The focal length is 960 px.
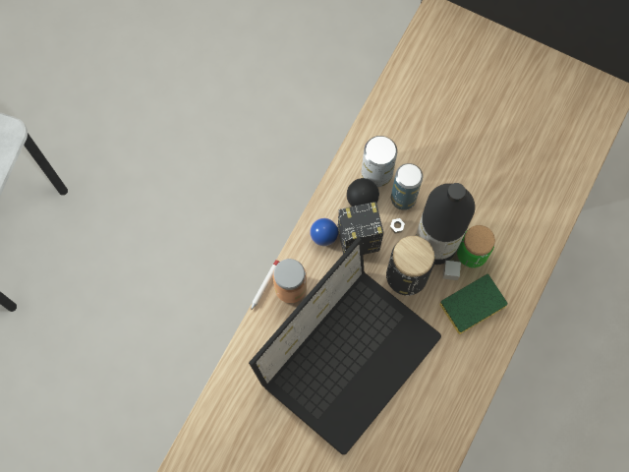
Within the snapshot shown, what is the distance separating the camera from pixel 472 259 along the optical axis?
1879 millimetres

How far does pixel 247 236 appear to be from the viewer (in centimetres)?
286.6

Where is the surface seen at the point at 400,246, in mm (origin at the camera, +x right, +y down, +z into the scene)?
(161, 19, 1796)

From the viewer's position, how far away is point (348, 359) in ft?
6.13

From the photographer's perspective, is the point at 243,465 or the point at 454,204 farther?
the point at 243,465

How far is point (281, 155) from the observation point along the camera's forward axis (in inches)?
115.90

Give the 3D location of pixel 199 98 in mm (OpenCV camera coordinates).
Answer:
(-361, -429, 3002)

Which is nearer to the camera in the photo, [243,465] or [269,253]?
[243,465]

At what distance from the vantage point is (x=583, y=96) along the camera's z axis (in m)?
2.05

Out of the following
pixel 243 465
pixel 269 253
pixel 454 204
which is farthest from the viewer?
pixel 269 253

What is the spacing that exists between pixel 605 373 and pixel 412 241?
3.954 ft

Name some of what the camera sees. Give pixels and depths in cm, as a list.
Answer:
- jar (476, 246): 185.1 cm
- ball (323, 232): 190.3 cm

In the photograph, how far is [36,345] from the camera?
2.77 meters

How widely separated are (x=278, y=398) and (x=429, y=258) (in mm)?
398

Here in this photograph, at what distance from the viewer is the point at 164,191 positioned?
290.9 centimetres

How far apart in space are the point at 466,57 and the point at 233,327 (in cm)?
111.2

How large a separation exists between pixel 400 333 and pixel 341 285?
15.8cm

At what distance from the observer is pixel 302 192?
114.48 inches
